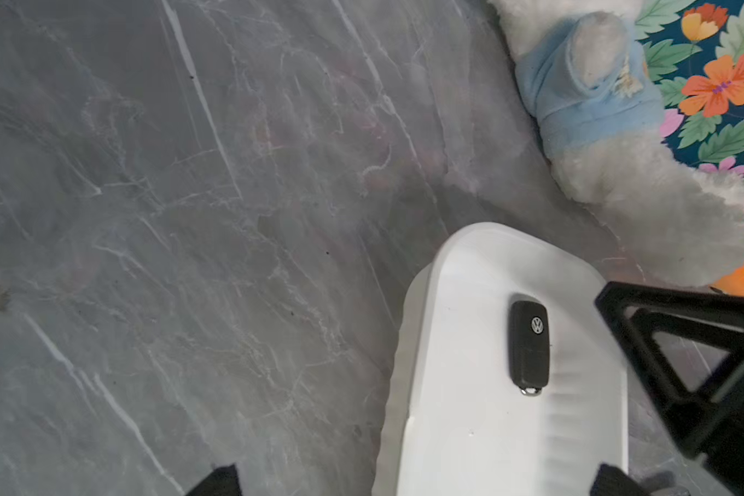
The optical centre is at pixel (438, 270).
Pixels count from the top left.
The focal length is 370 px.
Prompt: How far and in which direction is the black car key from the gripper's fingertips? Give it as x, y, z in centimeters using camera axes x right, y down, z forward.
Response: [8.2, -0.1, 18.9]

